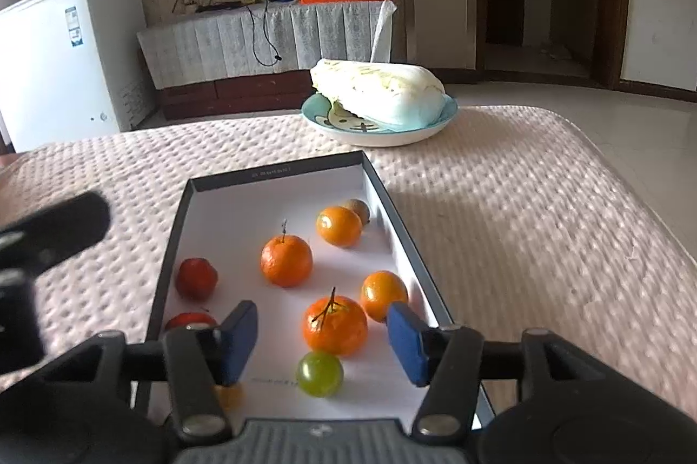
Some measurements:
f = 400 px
[request] Answer farther or closer: relative to the camera, which way must the green fruit near [319, 373] move to reach the cabbage?
[reply] farther
[request] Check this for me: is the green fruit near [319, 373] wider than 6 cm? Return a boolean.
[reply] false
[request] Would getting the shallow box near [273, 174] to the green fruit near [319, 373] involve moving it closer to the camera or farther from the camera?
[reply] closer
[request] For moving the brownish fruit near [358, 210] to the cabbage, state the direction in the image: up or down.
[reply] up
[request] The spot occupied by the shallow box near [273, 174] is where the brownish fruit near [358, 210] needs to end up; what move in the camera's left/right, up/down and forward/back directions gets it there? Answer in cm.
[reply] left 7.6 cm, up 3.5 cm, forward 4.5 cm
